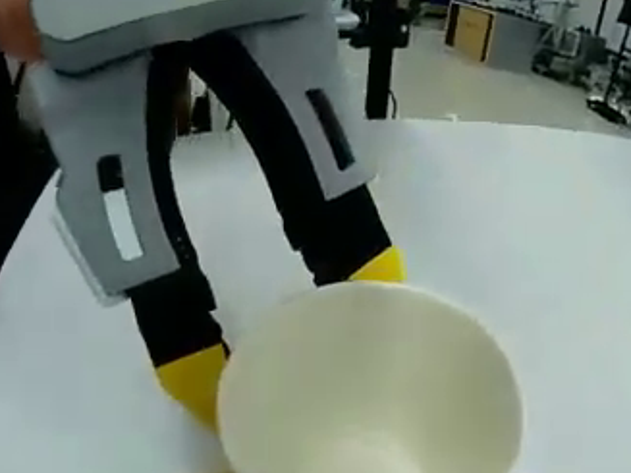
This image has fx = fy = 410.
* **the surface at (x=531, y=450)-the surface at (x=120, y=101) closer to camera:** the surface at (x=120, y=101)
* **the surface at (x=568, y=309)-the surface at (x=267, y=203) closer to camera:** the surface at (x=568, y=309)
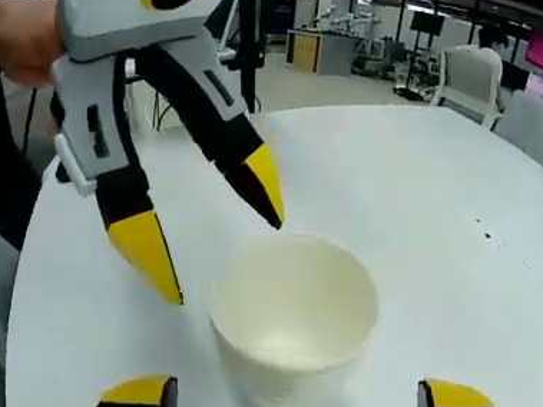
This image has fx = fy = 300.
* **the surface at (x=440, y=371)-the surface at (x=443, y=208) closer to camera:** the surface at (x=440, y=371)
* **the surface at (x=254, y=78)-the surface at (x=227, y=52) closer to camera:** the surface at (x=227, y=52)
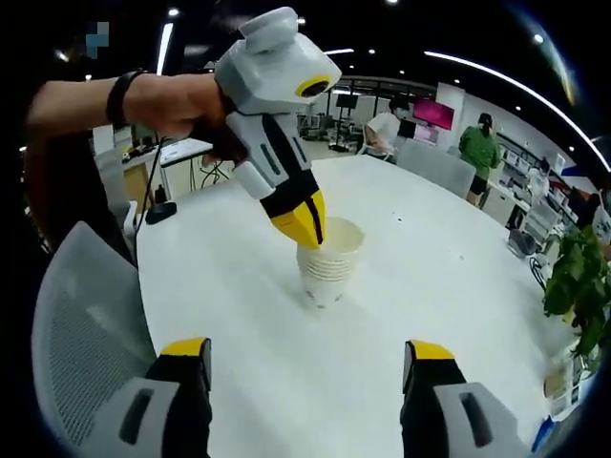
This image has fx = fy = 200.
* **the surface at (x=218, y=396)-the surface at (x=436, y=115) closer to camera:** the surface at (x=218, y=396)
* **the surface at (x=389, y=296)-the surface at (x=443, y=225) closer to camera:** the surface at (x=389, y=296)
